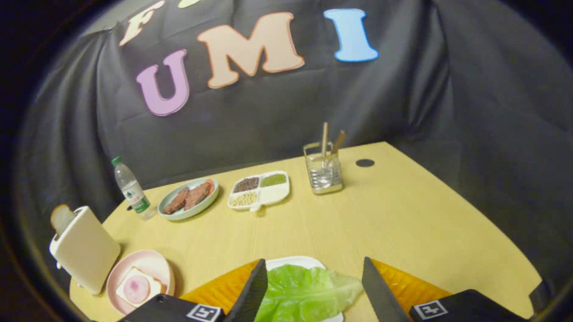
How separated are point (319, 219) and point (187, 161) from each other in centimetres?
73.8

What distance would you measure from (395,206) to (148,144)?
105.3cm

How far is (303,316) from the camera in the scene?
0.164 metres

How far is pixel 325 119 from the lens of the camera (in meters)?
0.776

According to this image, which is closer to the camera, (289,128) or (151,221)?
(151,221)

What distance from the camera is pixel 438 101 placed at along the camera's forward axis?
618 mm

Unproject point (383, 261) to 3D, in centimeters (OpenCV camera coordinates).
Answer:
(13.4, 16.2, 22.6)

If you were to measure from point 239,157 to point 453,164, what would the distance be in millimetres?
948

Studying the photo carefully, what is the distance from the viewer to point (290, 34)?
2.109 ft

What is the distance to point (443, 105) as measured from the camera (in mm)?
615

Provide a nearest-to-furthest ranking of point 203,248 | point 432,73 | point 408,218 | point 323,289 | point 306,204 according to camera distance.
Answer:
point 323,289 → point 408,218 → point 203,248 → point 306,204 → point 432,73

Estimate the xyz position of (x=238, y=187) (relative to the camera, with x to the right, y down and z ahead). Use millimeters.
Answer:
(-137, 84, 556)

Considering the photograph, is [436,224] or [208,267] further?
[208,267]

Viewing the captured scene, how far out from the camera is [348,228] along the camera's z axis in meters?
0.319

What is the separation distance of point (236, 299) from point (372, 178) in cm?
46.6

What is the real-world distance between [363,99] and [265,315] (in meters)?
0.796

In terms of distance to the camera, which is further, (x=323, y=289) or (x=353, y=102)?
(x=353, y=102)

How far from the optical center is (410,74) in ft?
1.988

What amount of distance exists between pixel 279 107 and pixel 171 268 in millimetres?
704

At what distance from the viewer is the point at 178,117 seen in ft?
2.598

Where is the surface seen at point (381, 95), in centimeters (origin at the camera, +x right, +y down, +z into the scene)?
(34.7, -29.9, 66.9)

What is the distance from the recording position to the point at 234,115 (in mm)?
789

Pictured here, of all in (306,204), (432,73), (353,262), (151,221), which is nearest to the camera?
(353,262)
